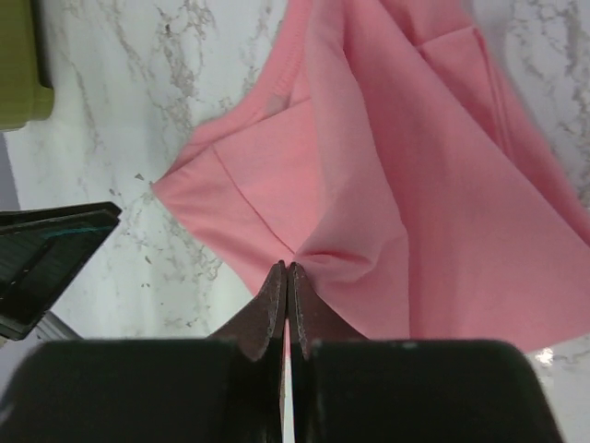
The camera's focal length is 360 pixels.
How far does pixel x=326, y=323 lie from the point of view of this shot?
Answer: 8.7 cm
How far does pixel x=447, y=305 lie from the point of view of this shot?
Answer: 19.1 cm
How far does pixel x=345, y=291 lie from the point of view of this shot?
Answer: 15.6 cm
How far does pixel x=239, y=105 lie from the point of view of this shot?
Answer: 25.1 cm
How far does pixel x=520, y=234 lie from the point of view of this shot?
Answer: 16.3 cm
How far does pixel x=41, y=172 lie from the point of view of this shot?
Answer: 48.8 cm
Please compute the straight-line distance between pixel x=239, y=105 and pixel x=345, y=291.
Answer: 15.8 cm
